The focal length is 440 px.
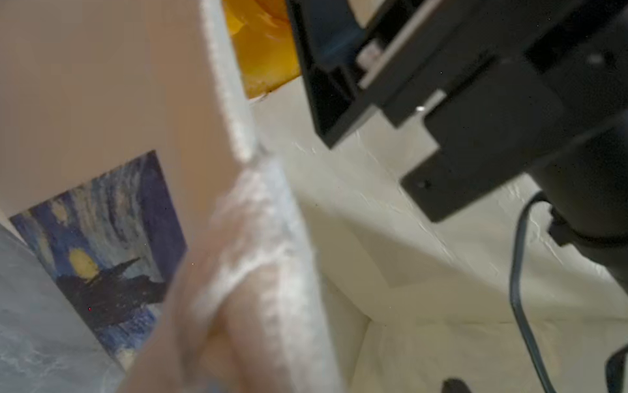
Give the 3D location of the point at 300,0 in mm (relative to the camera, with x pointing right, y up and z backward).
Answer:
(-3, 45, -105)

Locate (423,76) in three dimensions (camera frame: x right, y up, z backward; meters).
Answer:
(0.023, 0.024, -0.089)

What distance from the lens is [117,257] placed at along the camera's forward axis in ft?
0.544

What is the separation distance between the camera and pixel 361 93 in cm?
10.2

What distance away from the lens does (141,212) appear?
0.145 m

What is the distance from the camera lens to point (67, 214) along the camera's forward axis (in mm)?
169

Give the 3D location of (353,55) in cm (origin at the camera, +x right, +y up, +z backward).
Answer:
(1.0, 3.3, -10.5)

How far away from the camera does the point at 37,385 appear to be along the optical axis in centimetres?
27.3

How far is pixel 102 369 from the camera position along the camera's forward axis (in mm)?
295

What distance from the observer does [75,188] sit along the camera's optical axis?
0.159m

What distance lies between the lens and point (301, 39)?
0.110m

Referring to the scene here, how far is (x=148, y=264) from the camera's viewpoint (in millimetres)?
158
